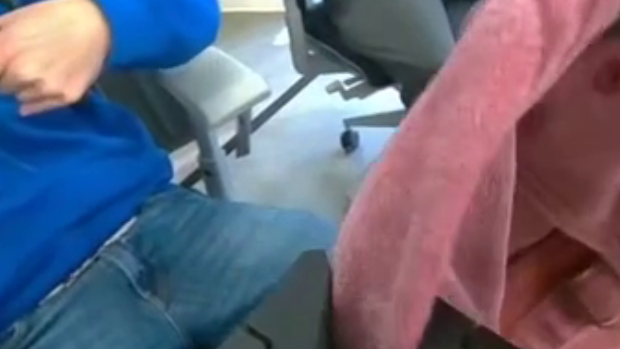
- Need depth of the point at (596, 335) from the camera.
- The point at (596, 335) sits about 15.6 cm away.
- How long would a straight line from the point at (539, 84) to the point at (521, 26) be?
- Estimated: 0.8 cm.
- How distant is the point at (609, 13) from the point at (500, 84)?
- Looks like 2.4 cm.
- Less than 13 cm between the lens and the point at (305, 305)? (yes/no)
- Yes.
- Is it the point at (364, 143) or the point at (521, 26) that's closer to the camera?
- Going with the point at (521, 26).
